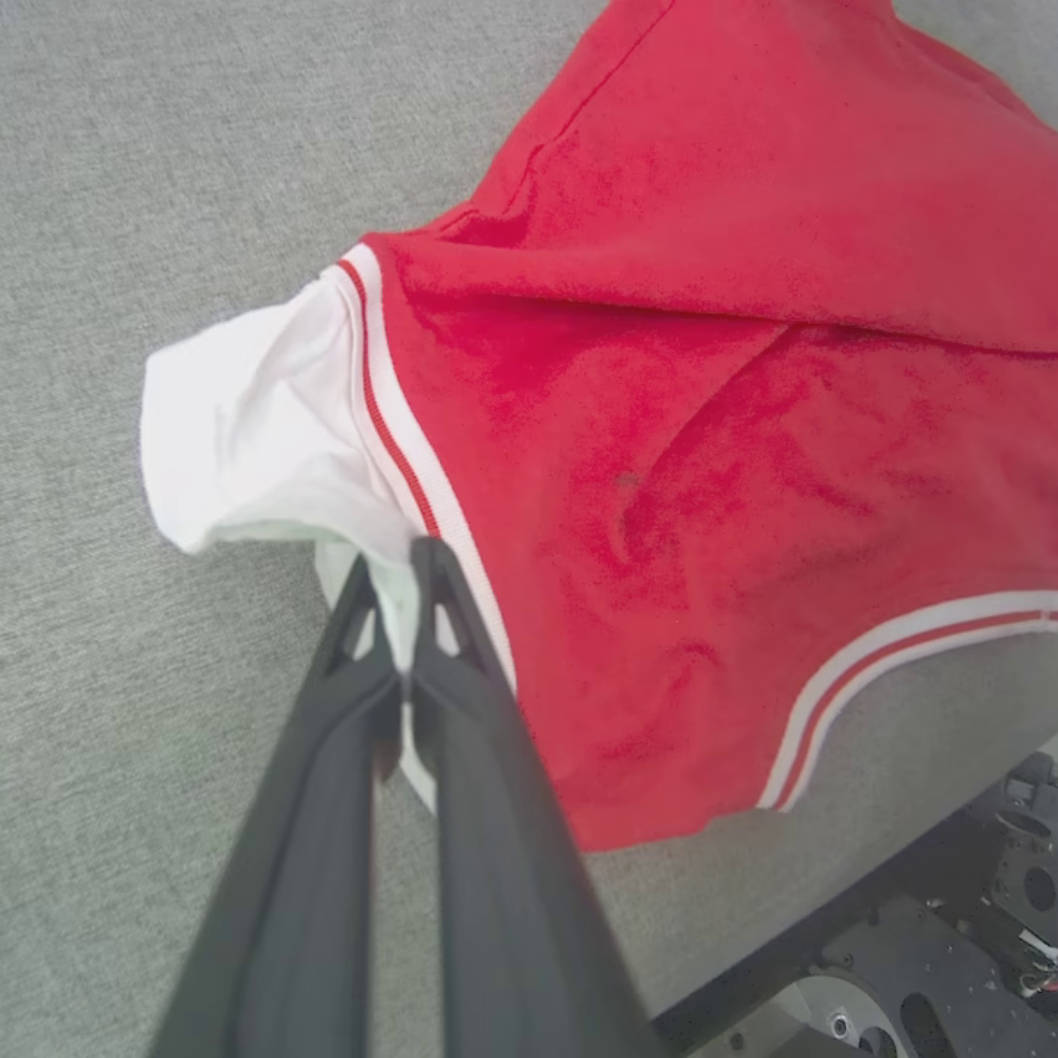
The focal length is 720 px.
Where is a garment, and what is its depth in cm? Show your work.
Pixel: (754, 440)
Opposite edges: (511, 135), (916, 658)
Apparent span = sqrt((916 - 511)^2 + (658 - 135)^2) = 661 px
Actual span: about 21.3 cm
Depth = focal length * actual span / apparent span = 720 * 21.3 / 661 = 23.2 cm
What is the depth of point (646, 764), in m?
0.187
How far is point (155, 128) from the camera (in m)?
0.218
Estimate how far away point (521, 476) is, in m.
0.200
